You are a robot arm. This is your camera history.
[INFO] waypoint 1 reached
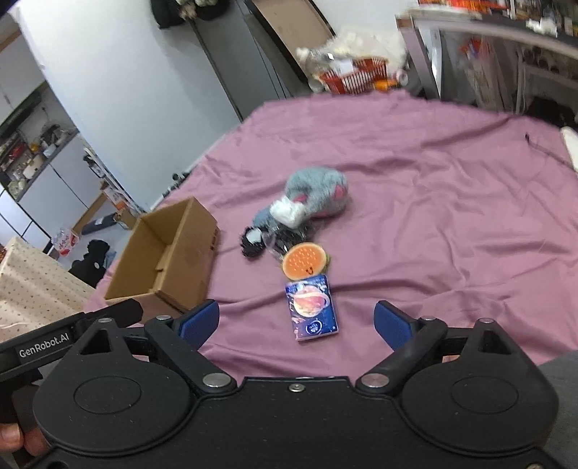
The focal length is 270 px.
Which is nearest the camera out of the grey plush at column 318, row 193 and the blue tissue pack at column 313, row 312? The blue tissue pack.
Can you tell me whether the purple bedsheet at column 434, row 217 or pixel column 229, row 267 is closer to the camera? The purple bedsheet at column 434, row 217.
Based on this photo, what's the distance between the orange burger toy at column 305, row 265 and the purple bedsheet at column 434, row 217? About 19.4 cm.
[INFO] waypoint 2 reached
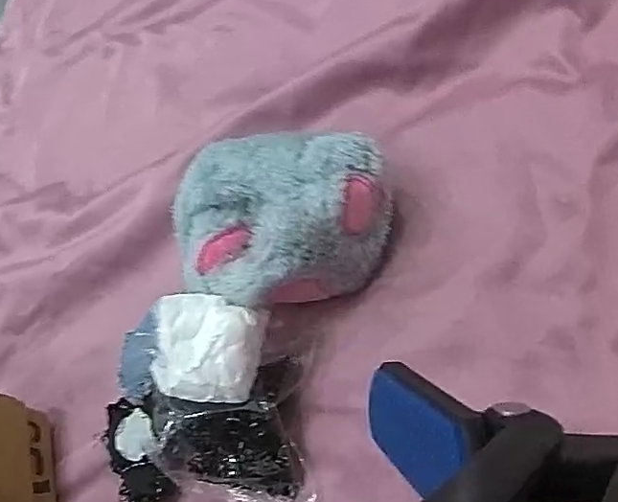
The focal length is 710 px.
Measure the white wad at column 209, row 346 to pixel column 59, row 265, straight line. About 21.9 cm.
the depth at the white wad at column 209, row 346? About 27.8 cm.
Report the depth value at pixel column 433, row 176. About 31.1 cm.
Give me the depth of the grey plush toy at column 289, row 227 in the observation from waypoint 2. About 27.3 cm.
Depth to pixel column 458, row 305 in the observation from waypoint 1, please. About 26.6 cm.
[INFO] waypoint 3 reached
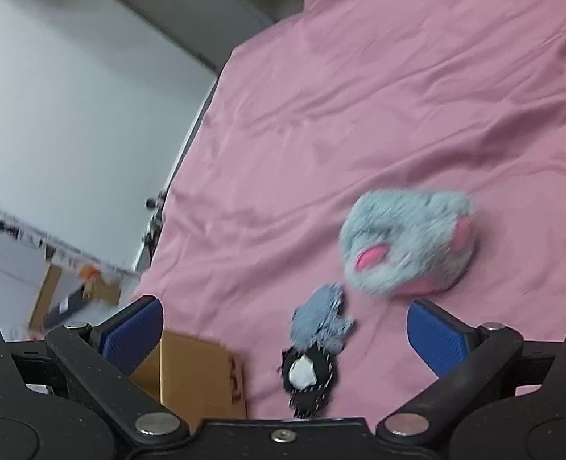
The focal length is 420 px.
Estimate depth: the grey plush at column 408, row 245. About 26.2 cm.
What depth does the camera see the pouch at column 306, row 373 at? About 33.5 cm.
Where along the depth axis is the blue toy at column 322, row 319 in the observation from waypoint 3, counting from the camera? About 34.9 cm.
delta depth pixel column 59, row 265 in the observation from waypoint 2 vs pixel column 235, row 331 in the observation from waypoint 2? About 17.4 cm.
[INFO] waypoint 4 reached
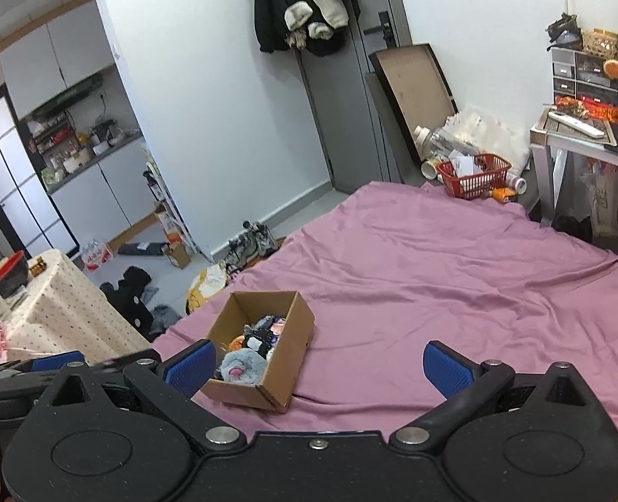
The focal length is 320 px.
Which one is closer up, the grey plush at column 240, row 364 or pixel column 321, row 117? The grey plush at column 240, row 364.
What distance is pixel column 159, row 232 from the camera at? About 232.5 cm.
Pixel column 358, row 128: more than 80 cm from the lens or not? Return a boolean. True
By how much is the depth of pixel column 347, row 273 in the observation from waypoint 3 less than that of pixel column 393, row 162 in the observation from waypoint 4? 129.3 cm.
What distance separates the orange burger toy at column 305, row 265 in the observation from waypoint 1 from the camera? About 34.6 cm.
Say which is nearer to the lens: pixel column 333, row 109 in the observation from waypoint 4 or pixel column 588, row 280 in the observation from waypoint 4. Pixel column 588, row 280 in the observation from waypoint 4.
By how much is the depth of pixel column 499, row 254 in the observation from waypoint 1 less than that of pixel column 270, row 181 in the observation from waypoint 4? 155.2 cm.
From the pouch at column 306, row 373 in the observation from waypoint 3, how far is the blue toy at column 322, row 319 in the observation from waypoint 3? About 4.7 cm.
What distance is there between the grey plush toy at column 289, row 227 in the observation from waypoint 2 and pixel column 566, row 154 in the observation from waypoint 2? About 11.7 cm.
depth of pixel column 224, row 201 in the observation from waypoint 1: About 55.6 cm.
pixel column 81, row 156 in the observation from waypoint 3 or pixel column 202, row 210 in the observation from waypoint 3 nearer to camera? Pixel column 202, row 210 in the observation from waypoint 3.
